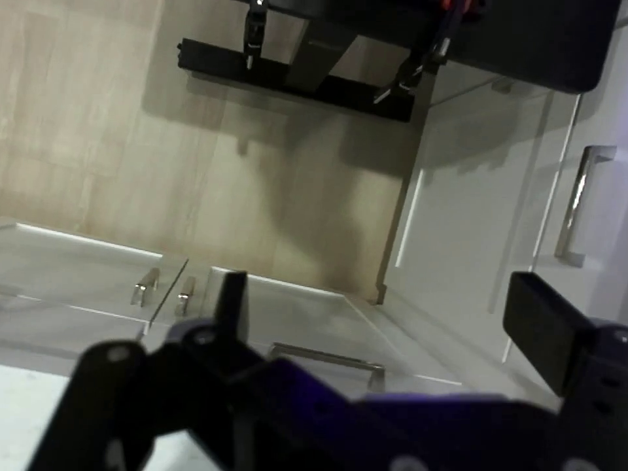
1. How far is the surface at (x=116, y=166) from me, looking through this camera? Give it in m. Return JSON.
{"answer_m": 1.28}
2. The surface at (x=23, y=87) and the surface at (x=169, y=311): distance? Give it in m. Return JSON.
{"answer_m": 0.90}
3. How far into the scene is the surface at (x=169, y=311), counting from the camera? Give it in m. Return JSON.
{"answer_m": 0.70}
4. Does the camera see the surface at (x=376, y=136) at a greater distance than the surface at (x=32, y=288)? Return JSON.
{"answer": true}
